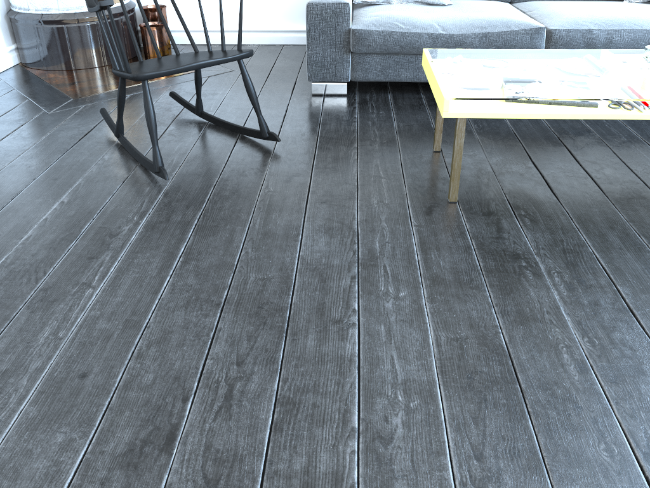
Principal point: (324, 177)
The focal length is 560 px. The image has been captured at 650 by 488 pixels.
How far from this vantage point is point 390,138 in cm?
243

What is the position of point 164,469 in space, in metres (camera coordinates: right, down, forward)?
(-0.30, 0.54, 1.03)

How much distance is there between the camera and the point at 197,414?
1142 mm

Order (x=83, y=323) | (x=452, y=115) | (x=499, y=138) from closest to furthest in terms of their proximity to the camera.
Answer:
(x=83, y=323) → (x=452, y=115) → (x=499, y=138)

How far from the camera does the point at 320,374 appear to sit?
123cm

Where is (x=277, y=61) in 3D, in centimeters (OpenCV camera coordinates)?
(-30, -74, 358)

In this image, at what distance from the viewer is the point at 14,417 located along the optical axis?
1.14 metres

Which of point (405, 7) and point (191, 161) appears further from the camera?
point (405, 7)

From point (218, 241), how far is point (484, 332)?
820 millimetres

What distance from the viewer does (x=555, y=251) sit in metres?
1.65

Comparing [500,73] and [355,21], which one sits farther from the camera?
[500,73]

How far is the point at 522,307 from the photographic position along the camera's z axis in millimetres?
1424

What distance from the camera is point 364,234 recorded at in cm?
174

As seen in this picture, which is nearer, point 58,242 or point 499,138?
point 58,242

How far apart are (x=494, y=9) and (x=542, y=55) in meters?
8.07

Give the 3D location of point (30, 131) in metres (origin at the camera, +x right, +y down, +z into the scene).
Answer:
(-1.34, -0.21, 2.54)

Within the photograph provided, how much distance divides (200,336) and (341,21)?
1862 millimetres

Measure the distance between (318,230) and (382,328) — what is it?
0.48 m

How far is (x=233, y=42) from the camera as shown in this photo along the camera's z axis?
398 centimetres

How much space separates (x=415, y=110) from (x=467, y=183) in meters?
0.78

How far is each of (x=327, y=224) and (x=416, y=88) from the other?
1.49 meters

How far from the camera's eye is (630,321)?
1.38 metres

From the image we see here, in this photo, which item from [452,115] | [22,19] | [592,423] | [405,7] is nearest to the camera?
[592,423]
